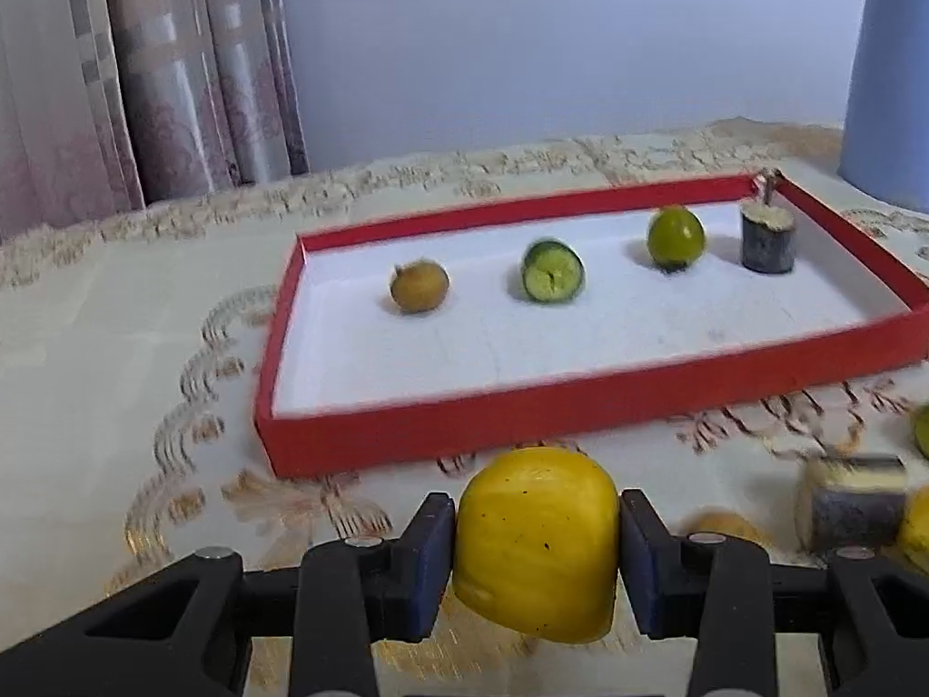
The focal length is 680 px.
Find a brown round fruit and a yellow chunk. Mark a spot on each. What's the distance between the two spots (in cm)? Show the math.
Brown round fruit: pixel (421, 284), depth ≈ 35.4 cm
Yellow chunk: pixel (538, 534), depth ≈ 13.2 cm
Difference across the image ≈ 9.2 cm
Depth difference = 35.4 - 13.2 = 22.2 cm
Straight-line distance = √(difference across the image² + depth difference²) = √(9.2² + 22.2²) = 24.0 cm
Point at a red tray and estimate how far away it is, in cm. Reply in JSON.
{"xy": [360, 383], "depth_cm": 31.7}
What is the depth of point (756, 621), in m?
0.08
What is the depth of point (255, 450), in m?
0.28
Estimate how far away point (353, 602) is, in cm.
8.4
